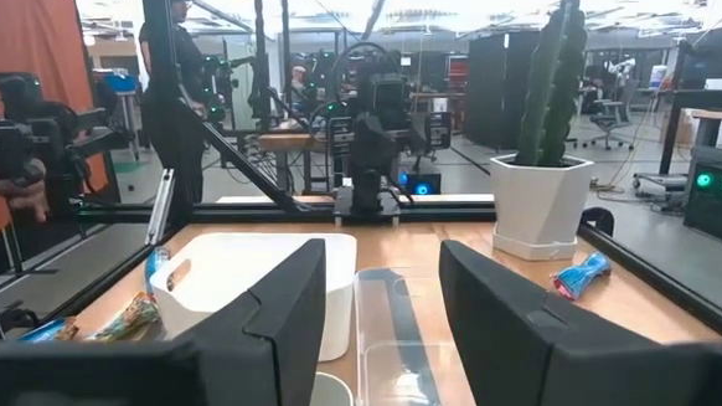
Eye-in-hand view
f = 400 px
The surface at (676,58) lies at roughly 3689 mm from the camera.
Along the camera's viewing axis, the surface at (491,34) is 4612 mm out.
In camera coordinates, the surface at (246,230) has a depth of 749 mm.
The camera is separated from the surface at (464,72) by 4702 mm.
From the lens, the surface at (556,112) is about 573 mm away.
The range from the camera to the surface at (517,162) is 633 mm.
